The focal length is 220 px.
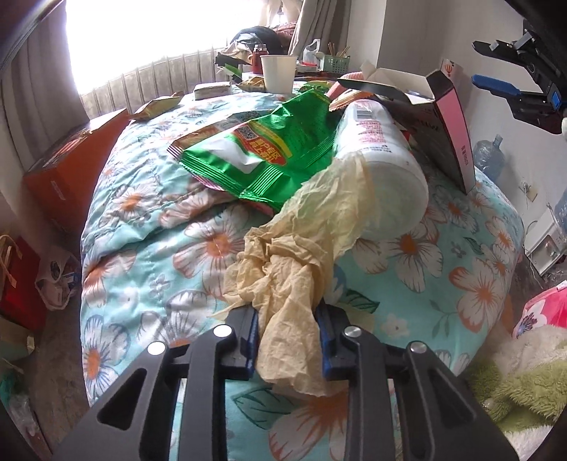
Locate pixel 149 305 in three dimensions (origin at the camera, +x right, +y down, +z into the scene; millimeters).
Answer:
(-86, 42, 115)

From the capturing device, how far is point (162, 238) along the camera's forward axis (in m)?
0.15

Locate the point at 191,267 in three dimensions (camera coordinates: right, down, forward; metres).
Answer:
(-0.061, 0.019, 0.135)

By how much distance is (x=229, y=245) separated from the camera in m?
0.15

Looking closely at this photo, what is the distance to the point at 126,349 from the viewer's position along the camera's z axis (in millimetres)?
94

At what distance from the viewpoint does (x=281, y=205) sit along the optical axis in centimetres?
13.2

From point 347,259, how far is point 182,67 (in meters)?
2.30

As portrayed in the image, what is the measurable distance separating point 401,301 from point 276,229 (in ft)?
0.31

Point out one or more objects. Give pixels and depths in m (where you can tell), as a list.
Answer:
- bed [149, 270]: 0.130 m
- bright window [149, 36]
- bottle [382, 156]: 0.097 m
- paper cup [278, 72]: 0.315 m

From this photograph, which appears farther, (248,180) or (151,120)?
(151,120)

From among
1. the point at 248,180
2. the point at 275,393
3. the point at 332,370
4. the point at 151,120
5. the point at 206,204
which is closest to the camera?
the point at 332,370

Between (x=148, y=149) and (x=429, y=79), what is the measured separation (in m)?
0.29

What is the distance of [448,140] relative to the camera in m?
0.14

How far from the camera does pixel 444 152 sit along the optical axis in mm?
170

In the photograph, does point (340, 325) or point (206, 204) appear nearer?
point (340, 325)

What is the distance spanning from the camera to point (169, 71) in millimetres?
1373

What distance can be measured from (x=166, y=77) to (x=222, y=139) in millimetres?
2180

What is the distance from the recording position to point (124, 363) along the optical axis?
8.8 cm
